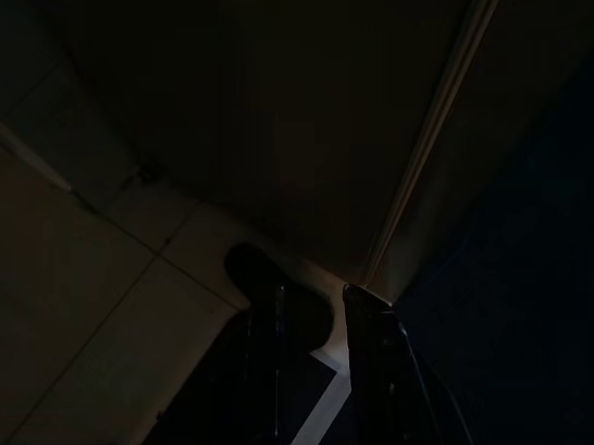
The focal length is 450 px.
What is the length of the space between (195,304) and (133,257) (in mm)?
117

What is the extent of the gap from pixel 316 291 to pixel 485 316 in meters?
0.218

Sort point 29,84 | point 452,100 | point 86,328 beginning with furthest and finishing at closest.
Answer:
point 86,328 > point 29,84 > point 452,100

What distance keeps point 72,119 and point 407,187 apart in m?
0.402

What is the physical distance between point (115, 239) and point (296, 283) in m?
0.272

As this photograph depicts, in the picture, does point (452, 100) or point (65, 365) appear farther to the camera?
point (65, 365)

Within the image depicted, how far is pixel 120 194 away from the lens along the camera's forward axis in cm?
66.5

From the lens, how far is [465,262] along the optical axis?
59.1 centimetres

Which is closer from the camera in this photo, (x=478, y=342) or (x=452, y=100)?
(x=452, y=100)

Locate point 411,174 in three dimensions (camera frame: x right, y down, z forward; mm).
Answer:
(74, -31, 291)

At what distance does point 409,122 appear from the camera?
9.90 inches

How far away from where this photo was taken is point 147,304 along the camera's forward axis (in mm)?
599

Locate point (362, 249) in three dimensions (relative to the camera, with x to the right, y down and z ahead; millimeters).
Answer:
(67, 28, 458)

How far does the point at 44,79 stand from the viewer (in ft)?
1.455

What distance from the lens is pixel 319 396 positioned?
1.783 feet

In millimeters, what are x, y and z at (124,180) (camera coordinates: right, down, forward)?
(-263, -65, 667)

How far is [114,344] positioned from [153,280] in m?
0.098

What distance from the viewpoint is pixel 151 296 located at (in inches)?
23.76

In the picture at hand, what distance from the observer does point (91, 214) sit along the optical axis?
651 millimetres

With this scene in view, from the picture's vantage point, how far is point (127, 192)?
0.666 metres

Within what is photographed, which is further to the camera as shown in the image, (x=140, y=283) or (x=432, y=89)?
(x=140, y=283)

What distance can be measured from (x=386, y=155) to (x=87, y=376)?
1.606 ft

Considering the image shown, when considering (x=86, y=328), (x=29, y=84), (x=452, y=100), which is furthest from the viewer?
(x=86, y=328)
